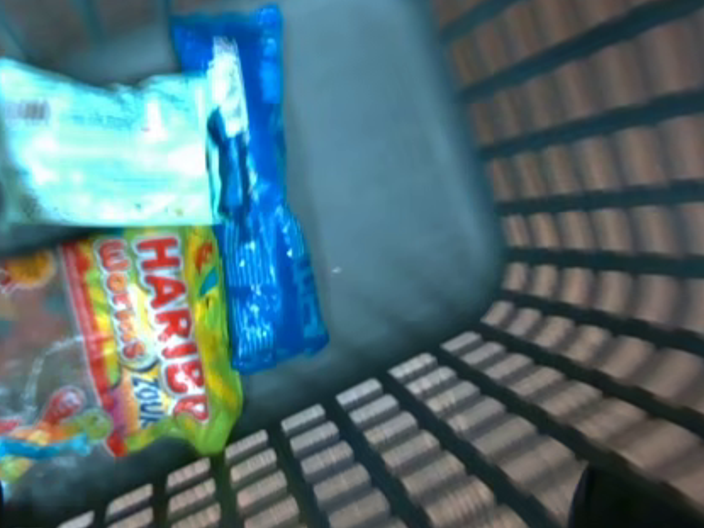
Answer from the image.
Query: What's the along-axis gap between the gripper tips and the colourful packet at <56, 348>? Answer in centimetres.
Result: 18.8
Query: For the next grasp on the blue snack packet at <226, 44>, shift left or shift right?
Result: left
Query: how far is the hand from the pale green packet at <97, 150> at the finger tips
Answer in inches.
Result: 9.6
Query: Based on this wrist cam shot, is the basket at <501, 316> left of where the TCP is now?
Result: no
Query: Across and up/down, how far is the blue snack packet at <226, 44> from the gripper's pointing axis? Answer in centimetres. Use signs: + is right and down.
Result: (-2.9, -6.7)
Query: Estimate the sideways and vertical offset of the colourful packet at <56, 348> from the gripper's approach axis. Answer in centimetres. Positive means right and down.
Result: (-12.2, 8.2)
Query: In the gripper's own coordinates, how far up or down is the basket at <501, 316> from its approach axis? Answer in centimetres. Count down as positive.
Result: 8.8
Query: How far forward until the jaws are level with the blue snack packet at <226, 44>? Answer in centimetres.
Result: 26.2
